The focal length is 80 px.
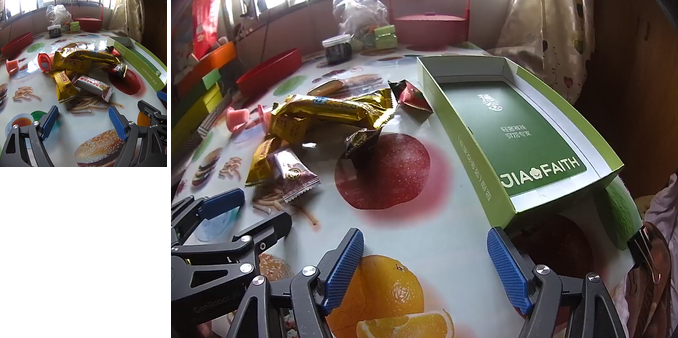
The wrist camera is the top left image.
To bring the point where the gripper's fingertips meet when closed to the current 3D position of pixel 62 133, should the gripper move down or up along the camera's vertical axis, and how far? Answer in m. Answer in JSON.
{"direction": "down", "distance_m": 0.033}

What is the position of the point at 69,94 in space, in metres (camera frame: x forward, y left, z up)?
(0.124, 0.023, -0.018)

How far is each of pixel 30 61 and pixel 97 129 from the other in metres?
0.253

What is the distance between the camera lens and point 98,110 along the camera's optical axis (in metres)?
0.120

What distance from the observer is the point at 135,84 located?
0.509ft

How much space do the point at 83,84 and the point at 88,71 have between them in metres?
0.037

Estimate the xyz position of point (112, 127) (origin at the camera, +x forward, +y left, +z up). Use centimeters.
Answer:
(10.1, -4.5, -6.7)

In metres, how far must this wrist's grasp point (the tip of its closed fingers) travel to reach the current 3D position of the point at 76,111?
0.015

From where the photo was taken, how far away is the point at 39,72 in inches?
6.76

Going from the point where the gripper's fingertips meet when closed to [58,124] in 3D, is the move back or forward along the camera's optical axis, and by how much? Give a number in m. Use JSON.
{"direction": "back", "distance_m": 0.026}

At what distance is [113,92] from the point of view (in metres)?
0.142

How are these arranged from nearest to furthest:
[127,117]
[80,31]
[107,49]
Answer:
1. [127,117]
2. [107,49]
3. [80,31]

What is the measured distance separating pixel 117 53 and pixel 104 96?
0.477ft

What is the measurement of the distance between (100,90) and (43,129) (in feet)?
0.316

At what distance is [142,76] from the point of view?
0.172 meters

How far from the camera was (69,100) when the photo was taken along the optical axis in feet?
0.426

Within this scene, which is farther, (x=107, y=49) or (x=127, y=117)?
(x=107, y=49)

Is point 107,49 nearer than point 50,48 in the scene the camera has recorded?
Yes

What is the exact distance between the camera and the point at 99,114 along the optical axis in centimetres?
11.6

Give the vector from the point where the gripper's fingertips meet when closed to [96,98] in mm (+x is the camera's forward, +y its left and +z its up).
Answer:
(5, -25, 14)

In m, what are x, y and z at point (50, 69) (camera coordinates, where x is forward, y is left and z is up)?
(0.159, 0.072, 0.030)

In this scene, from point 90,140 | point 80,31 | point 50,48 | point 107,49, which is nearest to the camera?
point 90,140

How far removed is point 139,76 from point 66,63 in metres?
0.188

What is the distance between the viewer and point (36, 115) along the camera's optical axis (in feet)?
0.354

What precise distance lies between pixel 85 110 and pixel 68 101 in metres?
0.032

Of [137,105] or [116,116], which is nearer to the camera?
[116,116]

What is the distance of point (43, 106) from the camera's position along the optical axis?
0.120 metres
